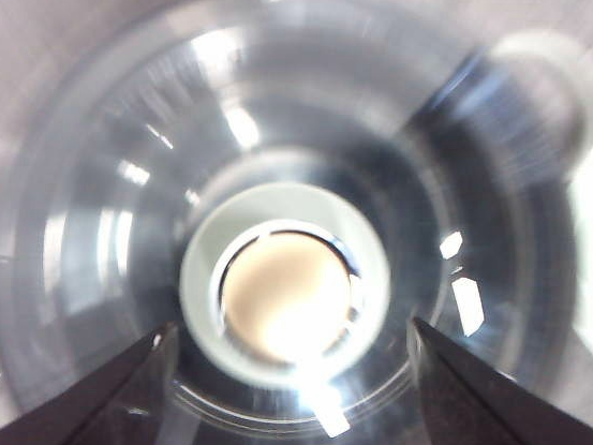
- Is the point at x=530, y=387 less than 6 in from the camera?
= No.
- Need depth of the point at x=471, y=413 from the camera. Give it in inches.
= 3.5
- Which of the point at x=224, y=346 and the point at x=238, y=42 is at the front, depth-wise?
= point at x=224, y=346
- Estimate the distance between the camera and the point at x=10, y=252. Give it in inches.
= 7.8
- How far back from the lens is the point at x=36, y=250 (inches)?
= 8.2
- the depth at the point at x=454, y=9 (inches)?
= 13.3
